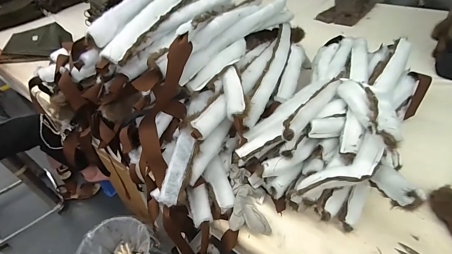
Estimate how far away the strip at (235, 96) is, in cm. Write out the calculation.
Opposite edges: (230, 66), (237, 115)
Real size ≈ 9.5 cm
Apparent size = √((237 − 230)² + (115 − 66)²) = 49 px
Focal length ≈ 260 px
Distance = focal length × real size ÷ apparent size = 260 × 9.5 ÷ 49 = 50.4 cm
